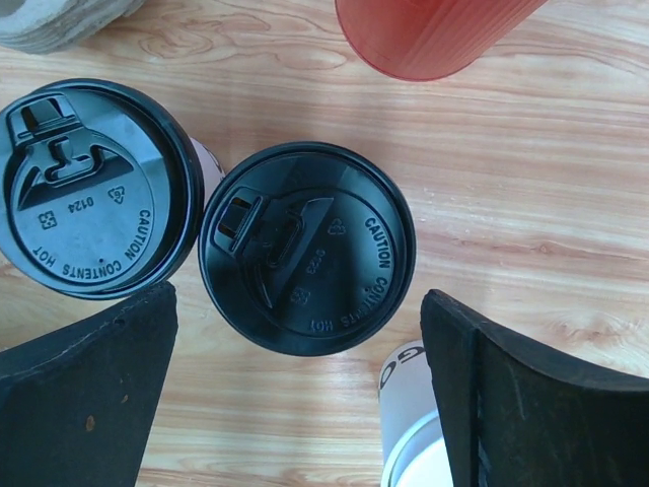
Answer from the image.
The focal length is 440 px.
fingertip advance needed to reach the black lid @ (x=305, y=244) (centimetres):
2.5
